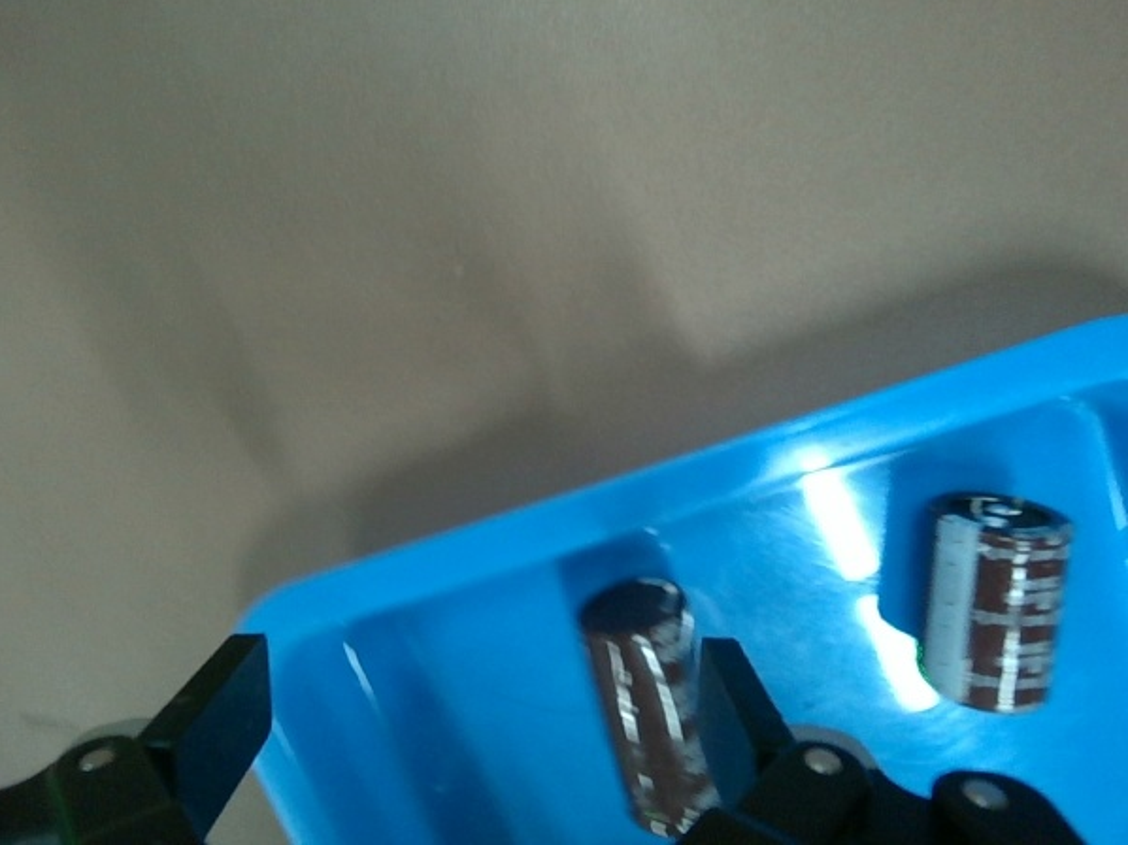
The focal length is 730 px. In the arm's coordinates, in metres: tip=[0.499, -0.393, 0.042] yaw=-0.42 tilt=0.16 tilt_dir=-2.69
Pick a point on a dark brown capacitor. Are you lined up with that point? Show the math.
Dark brown capacitor: at (1000, 544)
Going straight down, the gripper lands at: (511, 581)
Offset right in the picture ≈ 0.117 m
Offset up in the picture ≈ 0.027 m
Picture right, in the arm's axes = (cos(yaw), sin(yaw)) = (cos(-0.42), sin(-0.42)) = (0.913, -0.408)
Picture up, in the arm's axes = (-sin(yaw), cos(yaw)) = (0.408, 0.913)
Move = offset right × picture right + offset up × picture up = 0.117 × (0.913, -0.408) + 0.027 × (0.408, 0.913) = (0.118, -0.023) m
Goal = tip + move = (0.499, -0.393) + (0.118, -0.023) = (0.617, -0.416) m
Length of the move = √(0.118² + (-0.023)²) = 0.120 m
Lined up (within 0.02 m)? 0.120 ≥ 0.02, so no
